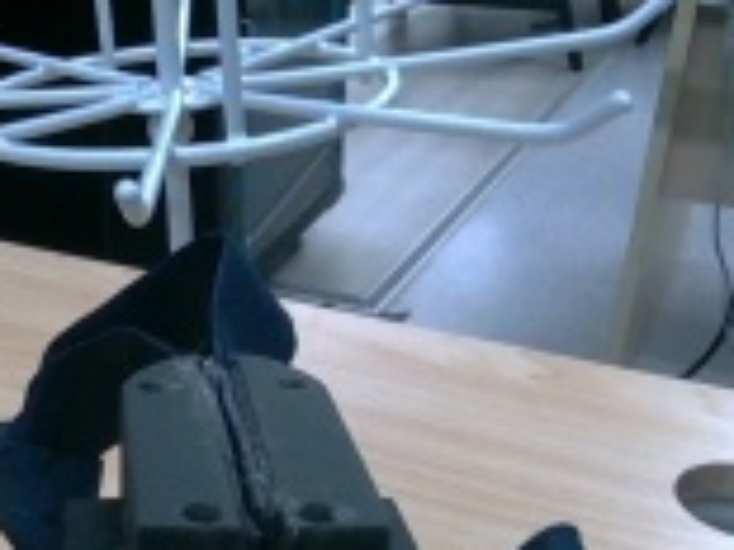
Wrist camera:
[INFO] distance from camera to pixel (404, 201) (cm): 241.7
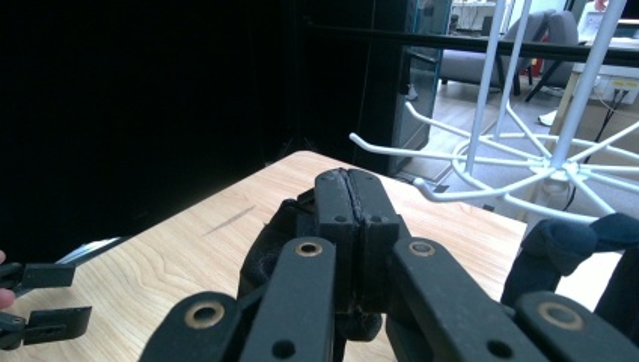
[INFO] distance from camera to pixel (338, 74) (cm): 136.0
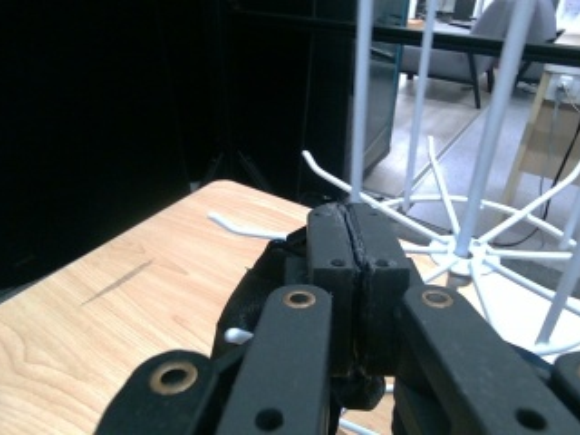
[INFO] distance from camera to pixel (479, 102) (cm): 298.9
